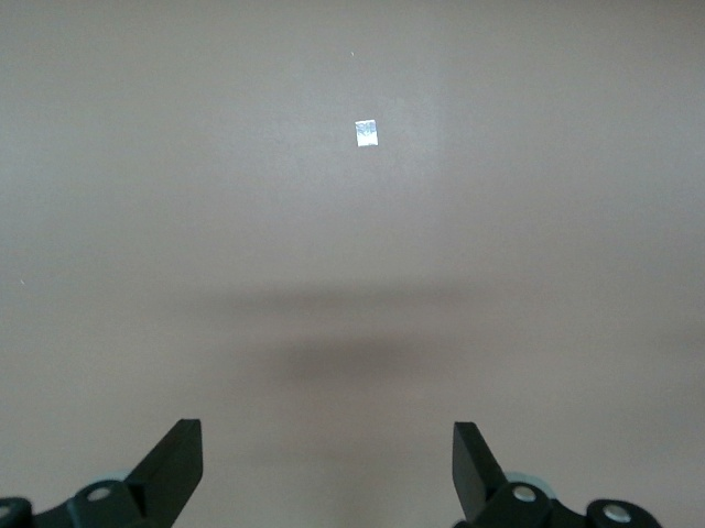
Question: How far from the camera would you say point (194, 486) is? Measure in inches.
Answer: 5.6

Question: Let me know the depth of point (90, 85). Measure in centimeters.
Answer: 50.0

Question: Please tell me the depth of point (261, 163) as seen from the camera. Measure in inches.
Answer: 20.4

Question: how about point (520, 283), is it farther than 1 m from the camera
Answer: nope

